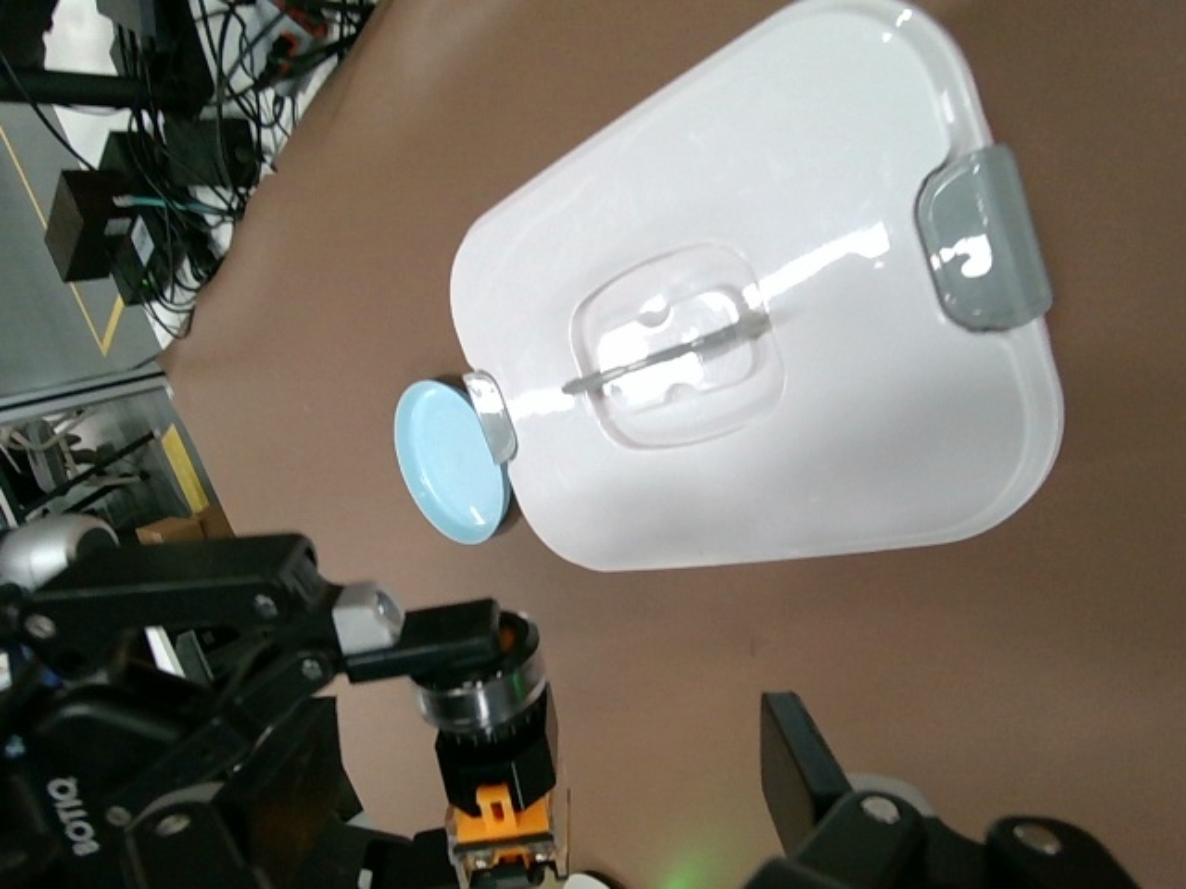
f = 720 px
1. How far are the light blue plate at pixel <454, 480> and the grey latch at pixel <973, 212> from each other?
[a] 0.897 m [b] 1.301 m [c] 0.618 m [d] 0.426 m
[c]
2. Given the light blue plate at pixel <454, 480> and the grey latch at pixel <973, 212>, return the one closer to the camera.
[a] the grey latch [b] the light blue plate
[a]
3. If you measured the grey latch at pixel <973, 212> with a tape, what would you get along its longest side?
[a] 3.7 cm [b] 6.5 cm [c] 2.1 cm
[b]
